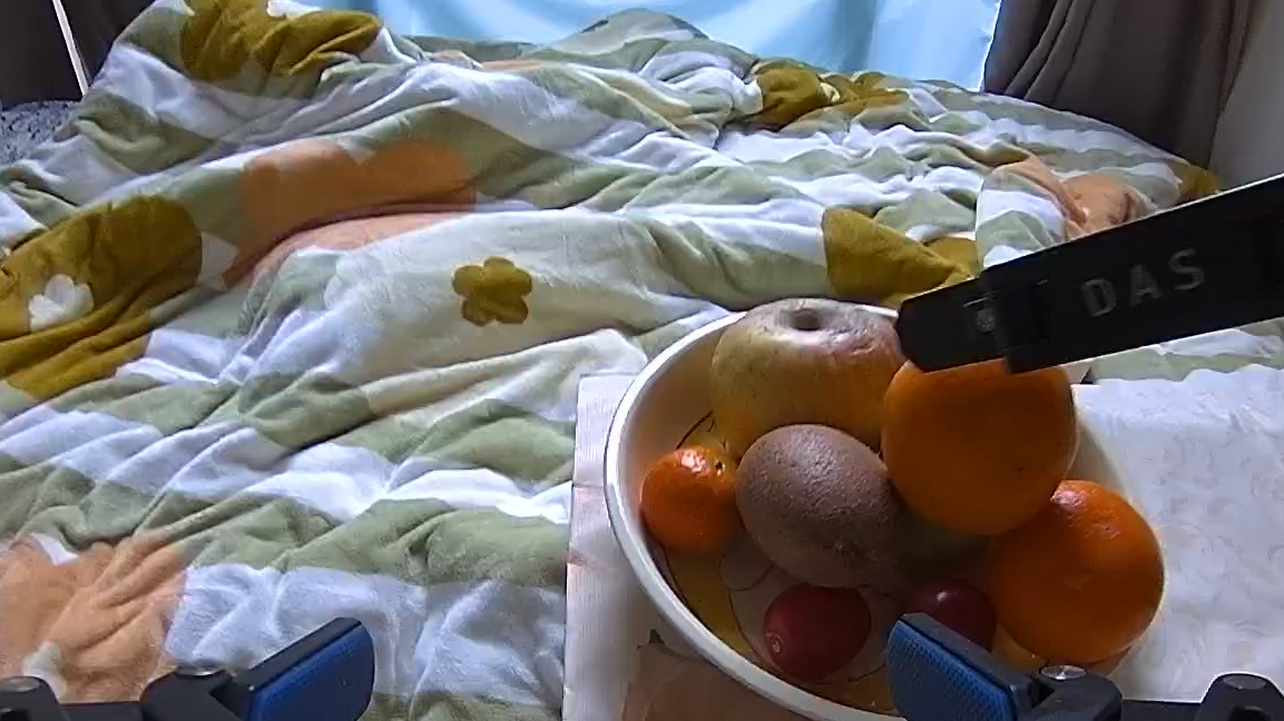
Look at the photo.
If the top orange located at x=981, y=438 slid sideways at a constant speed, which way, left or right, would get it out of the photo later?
Left.
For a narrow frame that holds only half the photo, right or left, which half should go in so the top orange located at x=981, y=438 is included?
Right.
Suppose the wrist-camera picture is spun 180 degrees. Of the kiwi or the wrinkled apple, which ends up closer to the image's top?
The kiwi.
